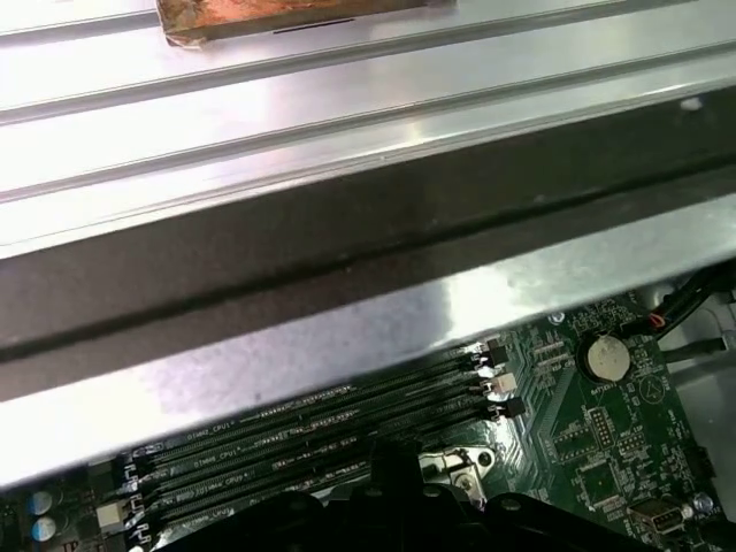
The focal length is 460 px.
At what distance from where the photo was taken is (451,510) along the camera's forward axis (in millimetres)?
103

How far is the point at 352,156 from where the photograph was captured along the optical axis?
0.222 meters

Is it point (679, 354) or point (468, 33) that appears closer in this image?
point (679, 354)

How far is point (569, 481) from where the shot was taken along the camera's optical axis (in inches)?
7.58

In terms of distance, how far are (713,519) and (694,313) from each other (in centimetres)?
9.7

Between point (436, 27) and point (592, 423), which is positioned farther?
point (436, 27)

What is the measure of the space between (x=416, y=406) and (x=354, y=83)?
0.162m

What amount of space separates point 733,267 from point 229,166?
0.254 metres

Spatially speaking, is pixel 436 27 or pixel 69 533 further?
pixel 436 27

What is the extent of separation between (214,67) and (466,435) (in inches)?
8.34

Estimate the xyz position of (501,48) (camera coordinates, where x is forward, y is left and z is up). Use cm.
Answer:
(24.7, -7.4, 12.8)

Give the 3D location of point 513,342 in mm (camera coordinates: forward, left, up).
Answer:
(201, -65, -26)

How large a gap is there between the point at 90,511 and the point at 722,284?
30.5cm

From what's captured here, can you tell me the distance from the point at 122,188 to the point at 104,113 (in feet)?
0.133

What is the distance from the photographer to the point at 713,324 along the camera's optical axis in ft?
0.770

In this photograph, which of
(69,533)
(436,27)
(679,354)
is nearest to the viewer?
(69,533)

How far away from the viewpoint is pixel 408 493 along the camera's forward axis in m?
0.110

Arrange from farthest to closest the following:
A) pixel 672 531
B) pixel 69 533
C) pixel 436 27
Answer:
pixel 436 27 > pixel 672 531 > pixel 69 533

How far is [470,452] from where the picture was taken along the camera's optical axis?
189 mm

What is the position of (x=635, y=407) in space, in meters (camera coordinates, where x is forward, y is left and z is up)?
(0.203, -0.121, -0.056)

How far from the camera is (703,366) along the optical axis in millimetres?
227

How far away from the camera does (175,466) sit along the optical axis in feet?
0.567

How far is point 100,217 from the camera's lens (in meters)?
0.201
